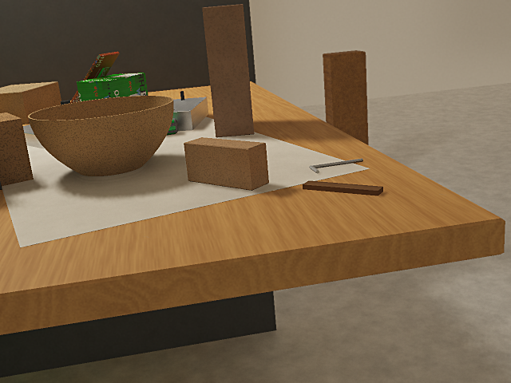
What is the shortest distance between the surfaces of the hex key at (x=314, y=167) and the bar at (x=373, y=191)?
Around 0.040 metres
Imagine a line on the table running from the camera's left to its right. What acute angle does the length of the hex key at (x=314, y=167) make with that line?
Around 13 deg
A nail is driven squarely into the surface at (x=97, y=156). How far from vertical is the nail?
Around 54 deg
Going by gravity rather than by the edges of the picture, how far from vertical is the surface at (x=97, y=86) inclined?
Around 0 deg
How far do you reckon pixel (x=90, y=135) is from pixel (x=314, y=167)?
Around 0.234 metres
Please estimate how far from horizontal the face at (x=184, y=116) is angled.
Around 90 deg
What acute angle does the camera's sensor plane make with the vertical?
Around 17 deg
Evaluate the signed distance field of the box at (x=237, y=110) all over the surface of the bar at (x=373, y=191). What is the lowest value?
Around 0.272 metres
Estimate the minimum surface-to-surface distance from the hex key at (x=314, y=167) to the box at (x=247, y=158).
Around 0.053 metres
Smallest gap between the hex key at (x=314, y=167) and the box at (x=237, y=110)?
Around 0.215 metres
